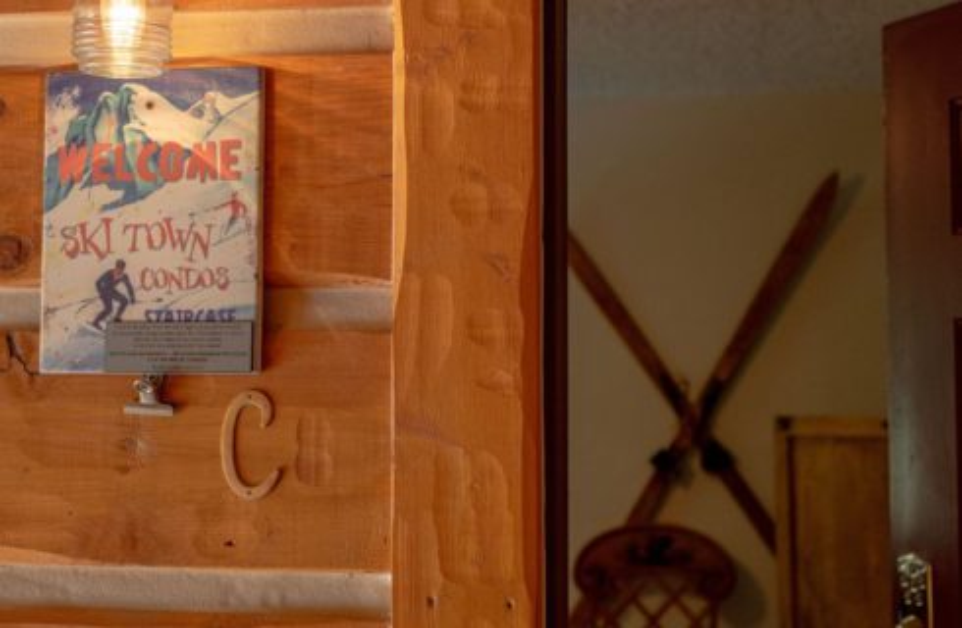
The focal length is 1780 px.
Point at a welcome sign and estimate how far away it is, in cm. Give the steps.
Location: (152, 220)
Edges: (140, 369), (163, 75)
Apparent size = √((163 − 140)² + (369 − 75)²) = 295 px
True size ≈ 37.7 cm
Distance = focal length × true size ÷ apparent size = 1780 × 37.7 ÷ 295 = 227.5 cm
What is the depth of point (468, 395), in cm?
220.1
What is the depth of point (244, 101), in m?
2.262
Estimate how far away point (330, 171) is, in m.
2.267
